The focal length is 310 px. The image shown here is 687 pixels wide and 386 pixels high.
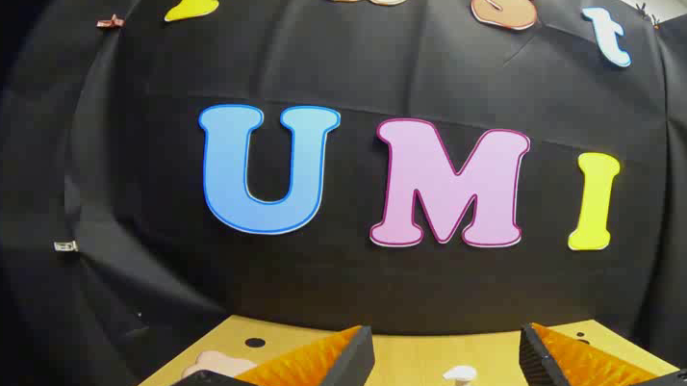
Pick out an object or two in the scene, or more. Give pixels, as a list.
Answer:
- pink suitcase [219, 363]

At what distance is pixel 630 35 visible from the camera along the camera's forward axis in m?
0.561

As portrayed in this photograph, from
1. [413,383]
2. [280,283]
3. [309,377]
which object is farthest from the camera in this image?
[280,283]

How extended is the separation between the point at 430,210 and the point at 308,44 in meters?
0.539

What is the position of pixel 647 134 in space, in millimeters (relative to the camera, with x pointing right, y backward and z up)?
(864, -573, 208)

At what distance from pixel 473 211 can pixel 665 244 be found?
2.248ft

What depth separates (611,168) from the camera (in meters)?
0.602

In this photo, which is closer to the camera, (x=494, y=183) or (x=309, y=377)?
(x=309, y=377)

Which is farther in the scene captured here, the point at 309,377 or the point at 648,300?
the point at 648,300

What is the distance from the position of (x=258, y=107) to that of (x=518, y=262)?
756 millimetres

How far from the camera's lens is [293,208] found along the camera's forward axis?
0.704 m

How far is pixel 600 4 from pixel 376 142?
3.052ft

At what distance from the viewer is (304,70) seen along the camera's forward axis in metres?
0.692

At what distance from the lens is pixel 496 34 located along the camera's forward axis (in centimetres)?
63.0

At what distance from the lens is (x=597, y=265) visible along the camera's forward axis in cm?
62.0

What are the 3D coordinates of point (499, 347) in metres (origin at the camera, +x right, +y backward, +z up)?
(0.356, -0.628, -0.458)

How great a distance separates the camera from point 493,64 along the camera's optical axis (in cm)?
63.4

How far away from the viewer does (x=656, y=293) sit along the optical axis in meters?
0.549
